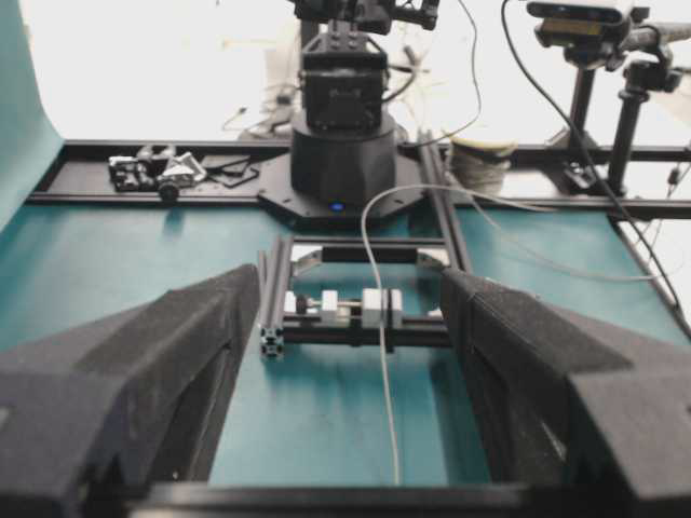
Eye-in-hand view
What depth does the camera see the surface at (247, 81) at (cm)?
125 cm
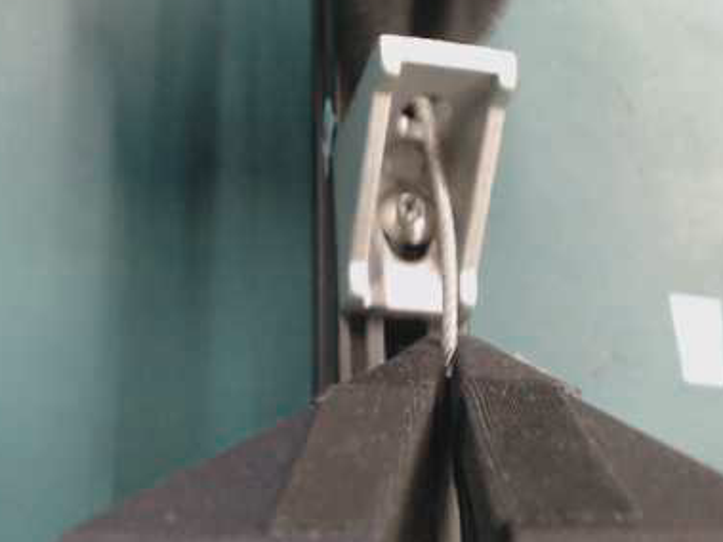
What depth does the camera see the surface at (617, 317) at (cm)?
22 cm
